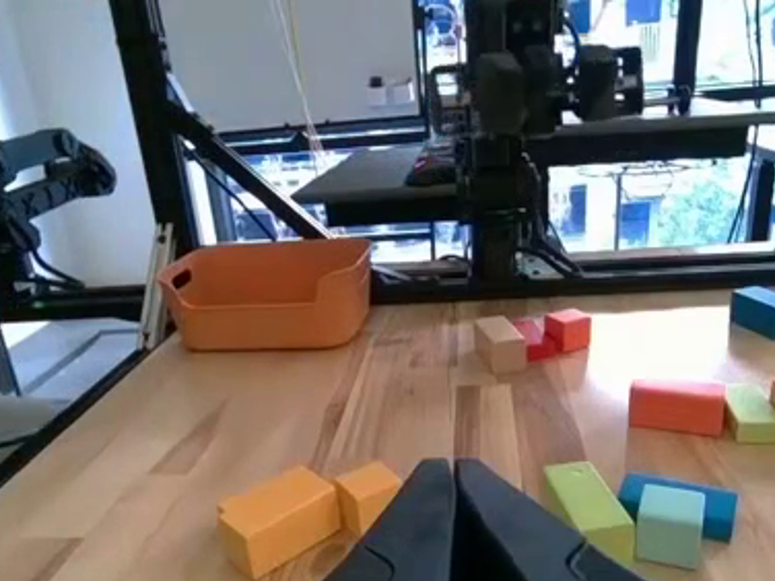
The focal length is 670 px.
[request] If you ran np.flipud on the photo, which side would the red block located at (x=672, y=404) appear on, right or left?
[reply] right
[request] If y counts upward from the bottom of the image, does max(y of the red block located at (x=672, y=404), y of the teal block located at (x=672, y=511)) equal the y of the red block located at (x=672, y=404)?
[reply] yes
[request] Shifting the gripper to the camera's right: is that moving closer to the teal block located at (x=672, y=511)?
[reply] yes
